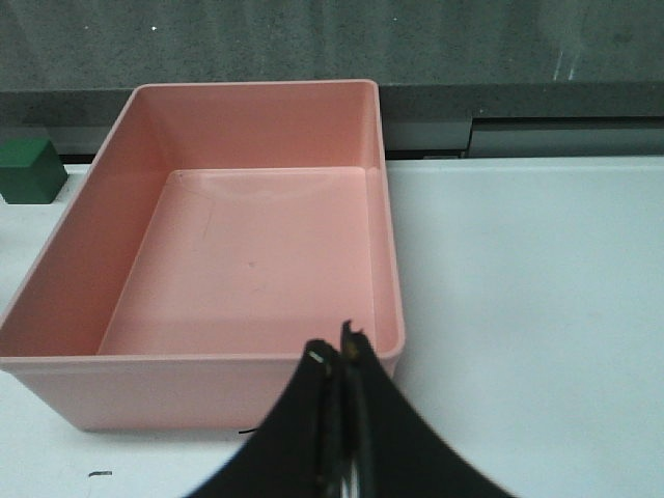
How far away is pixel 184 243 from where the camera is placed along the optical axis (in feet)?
1.615

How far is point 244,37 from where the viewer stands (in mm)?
615

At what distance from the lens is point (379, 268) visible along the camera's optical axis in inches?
15.81

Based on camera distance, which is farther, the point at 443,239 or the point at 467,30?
the point at 467,30

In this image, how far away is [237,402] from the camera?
1.071 feet

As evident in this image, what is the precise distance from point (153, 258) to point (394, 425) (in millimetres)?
437

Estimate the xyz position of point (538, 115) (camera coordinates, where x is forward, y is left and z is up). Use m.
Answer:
(0.537, -0.219, 0.127)

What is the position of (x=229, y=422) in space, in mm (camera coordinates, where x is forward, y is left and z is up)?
(351, 67, -127)

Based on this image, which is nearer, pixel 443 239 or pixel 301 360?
pixel 301 360

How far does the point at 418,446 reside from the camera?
0.237ft

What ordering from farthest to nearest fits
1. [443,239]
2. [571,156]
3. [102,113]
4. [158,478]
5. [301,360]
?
[571,156] → [102,113] → [443,239] → [158,478] → [301,360]

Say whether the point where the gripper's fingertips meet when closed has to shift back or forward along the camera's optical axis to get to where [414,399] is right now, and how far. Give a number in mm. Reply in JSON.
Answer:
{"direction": "forward", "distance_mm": 256}

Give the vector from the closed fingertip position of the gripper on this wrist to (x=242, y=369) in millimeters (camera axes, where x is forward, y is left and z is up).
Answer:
(177, 53, -44)

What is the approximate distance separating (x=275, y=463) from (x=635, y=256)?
0.491m

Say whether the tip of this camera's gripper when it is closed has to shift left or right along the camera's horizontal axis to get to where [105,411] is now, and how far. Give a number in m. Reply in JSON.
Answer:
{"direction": "left", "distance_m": 0.149}

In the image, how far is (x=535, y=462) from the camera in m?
0.339

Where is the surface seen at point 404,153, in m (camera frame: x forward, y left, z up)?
(0.596, -0.088, 0.098)

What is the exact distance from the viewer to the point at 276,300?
440mm

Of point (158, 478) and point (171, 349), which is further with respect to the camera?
point (171, 349)

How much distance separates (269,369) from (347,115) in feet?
1.033

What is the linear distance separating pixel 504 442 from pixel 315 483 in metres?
0.328

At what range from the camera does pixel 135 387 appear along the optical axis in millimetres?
311

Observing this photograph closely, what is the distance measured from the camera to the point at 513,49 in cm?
57.0

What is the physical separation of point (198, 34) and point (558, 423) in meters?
0.558

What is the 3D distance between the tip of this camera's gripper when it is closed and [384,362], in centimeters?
17.4

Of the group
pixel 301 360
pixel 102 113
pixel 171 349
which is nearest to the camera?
pixel 301 360

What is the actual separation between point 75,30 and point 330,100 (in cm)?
35.7
